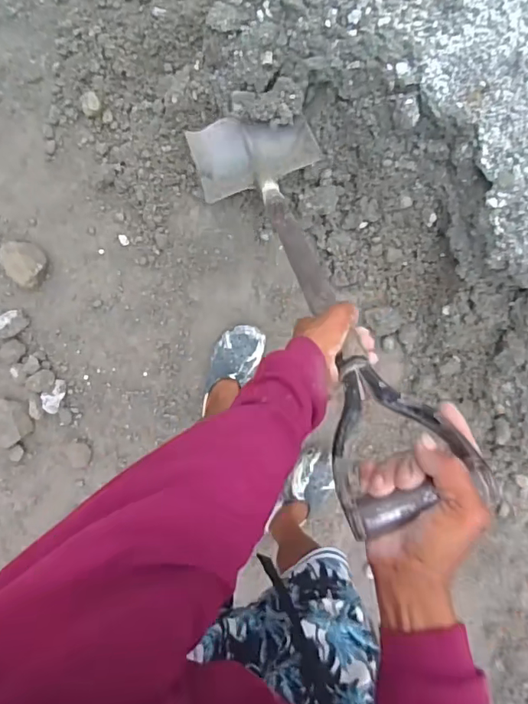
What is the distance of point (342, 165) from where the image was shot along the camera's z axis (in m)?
1.057

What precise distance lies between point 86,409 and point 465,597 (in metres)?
1.105

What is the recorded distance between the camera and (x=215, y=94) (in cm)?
102.8

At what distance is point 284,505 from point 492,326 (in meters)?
0.626

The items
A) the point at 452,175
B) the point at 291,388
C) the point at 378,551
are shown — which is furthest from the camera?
the point at 452,175

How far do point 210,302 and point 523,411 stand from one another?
0.767 metres

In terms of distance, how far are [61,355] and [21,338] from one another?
106 millimetres

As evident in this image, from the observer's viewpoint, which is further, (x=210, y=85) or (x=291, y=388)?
(x=210, y=85)

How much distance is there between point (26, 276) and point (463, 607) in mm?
1389

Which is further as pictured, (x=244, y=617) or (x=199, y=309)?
(x=199, y=309)

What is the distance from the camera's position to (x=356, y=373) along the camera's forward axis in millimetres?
480

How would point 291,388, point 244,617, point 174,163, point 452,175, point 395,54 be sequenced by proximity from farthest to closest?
point 174,163
point 452,175
point 395,54
point 244,617
point 291,388

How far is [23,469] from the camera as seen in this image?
1.239 metres

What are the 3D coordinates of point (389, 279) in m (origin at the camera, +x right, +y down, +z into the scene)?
(0.292, -0.169, 1.141)

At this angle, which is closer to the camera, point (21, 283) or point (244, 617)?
point (244, 617)

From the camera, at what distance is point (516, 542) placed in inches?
49.50

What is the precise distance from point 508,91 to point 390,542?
86.7 cm

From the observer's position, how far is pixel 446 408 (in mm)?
435

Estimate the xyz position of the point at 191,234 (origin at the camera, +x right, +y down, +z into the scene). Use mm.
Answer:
(-177, -285, 1183)

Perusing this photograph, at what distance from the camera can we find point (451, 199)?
39.01 inches

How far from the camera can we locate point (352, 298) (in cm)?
118.4

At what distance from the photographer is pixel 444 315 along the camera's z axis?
3.572 feet

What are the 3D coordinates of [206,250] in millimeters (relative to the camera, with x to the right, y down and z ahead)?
(-139, -246, 1177)
